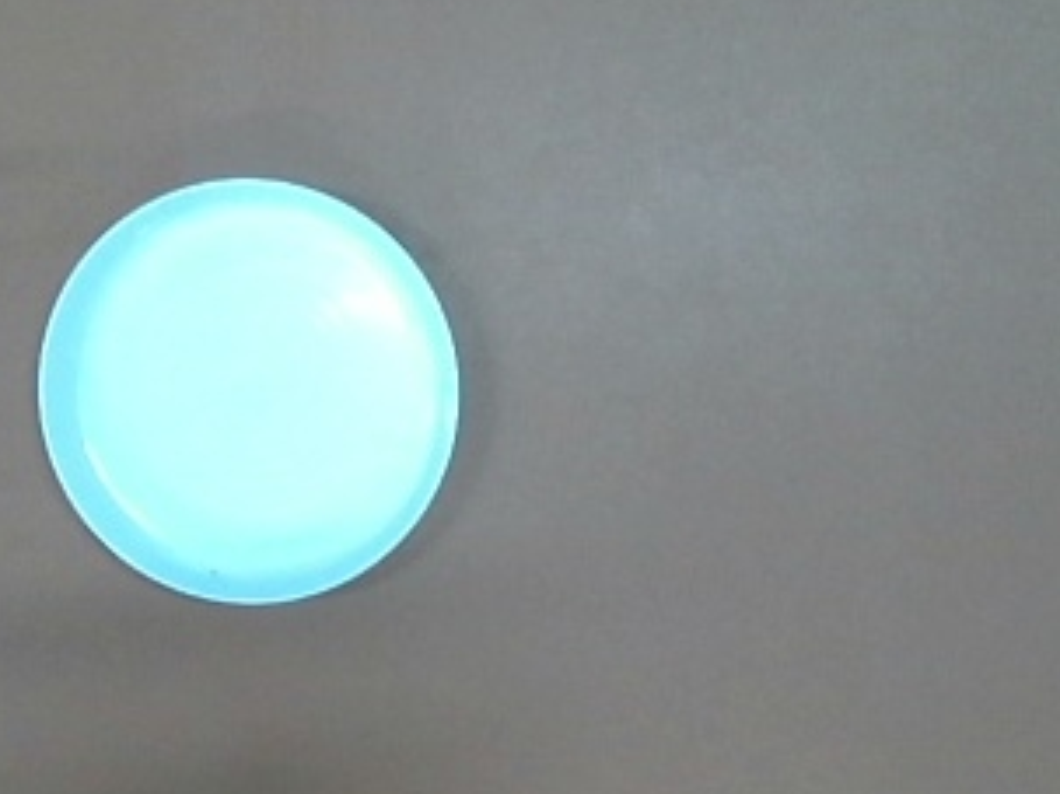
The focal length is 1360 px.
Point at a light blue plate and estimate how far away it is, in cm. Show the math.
Pixel: (246, 351)
Endpoints: (248, 180), (248, 603)
Span in pixels = 603 − 180 = 423 px
True span ≈ 18.6 cm
Distance = focal length × true span / span in pixels = 1360 × 18.6 / 423 = 59.8 cm
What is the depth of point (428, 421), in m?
0.604
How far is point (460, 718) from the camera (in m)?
0.634
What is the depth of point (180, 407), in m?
0.612
